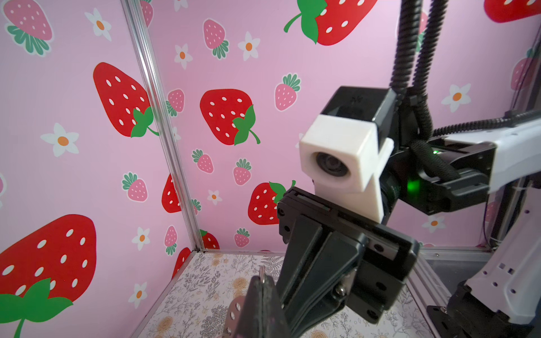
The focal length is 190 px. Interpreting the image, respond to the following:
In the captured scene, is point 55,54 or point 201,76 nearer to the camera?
point 55,54

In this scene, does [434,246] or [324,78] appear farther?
[434,246]

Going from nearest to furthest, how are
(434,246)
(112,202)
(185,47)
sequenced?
(112,202)
(185,47)
(434,246)

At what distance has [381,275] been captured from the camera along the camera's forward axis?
0.129m

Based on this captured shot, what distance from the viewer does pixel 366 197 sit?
0.121 meters

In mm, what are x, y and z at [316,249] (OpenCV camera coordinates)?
(41, 51, 144)

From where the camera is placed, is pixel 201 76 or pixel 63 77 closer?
pixel 63 77

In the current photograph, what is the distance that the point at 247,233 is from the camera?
0.759 metres

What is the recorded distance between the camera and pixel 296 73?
52.6 centimetres

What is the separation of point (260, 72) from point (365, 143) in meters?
0.538

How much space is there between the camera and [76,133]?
1.397 ft

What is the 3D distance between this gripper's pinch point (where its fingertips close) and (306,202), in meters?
0.080

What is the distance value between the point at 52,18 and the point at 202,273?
718mm

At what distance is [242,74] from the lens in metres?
0.558

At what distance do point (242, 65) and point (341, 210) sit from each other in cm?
53.3

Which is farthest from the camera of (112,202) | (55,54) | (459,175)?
(112,202)

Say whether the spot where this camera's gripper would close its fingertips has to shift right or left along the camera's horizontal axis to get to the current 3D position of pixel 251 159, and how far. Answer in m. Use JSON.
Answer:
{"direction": "left", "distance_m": 0.036}

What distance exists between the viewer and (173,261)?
27.42 inches

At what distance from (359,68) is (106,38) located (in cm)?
66.6

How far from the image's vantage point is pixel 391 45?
1.515ft

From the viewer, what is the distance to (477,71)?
44.9 centimetres

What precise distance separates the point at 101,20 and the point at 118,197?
0.430m

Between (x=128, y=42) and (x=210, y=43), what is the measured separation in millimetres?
242

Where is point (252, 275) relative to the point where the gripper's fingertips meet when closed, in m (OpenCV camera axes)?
(-0.030, 0.252, 0.532)

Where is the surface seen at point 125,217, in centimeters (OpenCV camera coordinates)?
(-38.3, 10.5, 53.0)

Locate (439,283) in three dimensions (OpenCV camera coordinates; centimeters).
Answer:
(48.2, 26.9, 51.3)

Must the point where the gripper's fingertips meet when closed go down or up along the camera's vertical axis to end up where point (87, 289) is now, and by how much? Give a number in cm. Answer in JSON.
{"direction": "down", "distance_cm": 18.6}
